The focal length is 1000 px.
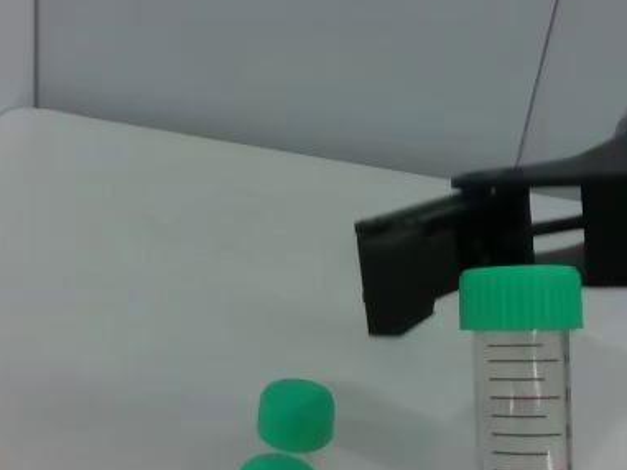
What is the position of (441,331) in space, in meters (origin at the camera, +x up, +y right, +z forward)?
(-0.052, 0.069, 0.541)

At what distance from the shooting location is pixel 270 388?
26.8cm

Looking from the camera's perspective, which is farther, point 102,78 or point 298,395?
point 102,78

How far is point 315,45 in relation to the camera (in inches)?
28.15

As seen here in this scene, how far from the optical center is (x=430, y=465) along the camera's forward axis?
43.6 cm

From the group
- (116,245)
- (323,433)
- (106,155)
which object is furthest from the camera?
(106,155)

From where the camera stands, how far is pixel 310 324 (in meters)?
0.526

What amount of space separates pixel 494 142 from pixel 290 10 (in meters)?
0.174

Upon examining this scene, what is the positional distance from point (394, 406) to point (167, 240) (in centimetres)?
18.5

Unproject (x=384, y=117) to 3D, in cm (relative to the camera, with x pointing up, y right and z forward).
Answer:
(8.5, 5.1, 73.3)

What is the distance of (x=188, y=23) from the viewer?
0.718m

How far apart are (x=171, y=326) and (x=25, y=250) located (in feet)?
0.346

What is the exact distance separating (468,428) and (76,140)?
1.202 ft

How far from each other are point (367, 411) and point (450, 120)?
1.053 ft

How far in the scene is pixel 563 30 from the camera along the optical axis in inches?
27.39

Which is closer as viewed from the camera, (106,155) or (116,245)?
(116,245)

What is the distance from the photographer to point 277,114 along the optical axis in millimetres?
740

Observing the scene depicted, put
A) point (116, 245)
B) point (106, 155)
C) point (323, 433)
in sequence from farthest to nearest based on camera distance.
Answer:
point (106, 155)
point (116, 245)
point (323, 433)

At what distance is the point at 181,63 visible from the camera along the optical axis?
73.1cm

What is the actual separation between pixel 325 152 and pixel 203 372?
312 mm

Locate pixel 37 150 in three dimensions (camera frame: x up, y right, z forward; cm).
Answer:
(5.7, -18.6, 67.2)

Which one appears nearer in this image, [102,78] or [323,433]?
[323,433]

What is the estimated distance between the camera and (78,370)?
458 mm
